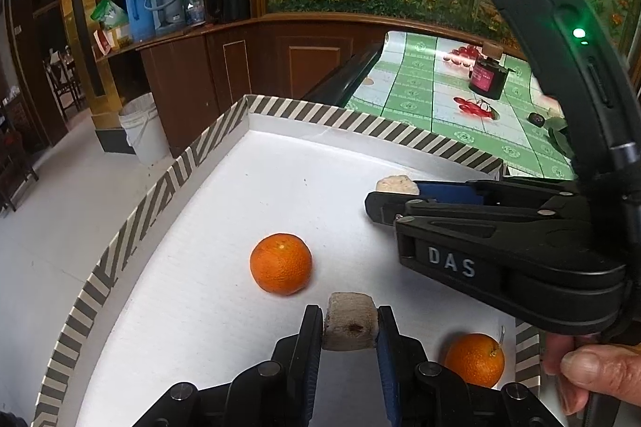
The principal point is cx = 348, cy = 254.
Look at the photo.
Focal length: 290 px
Query: How many cm is the pale cut fruit chunk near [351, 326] from the camera along each axis? The axes are x right, y down, z forward; give signed x, y, z.
Result: 0.2, 3.1, 10.9
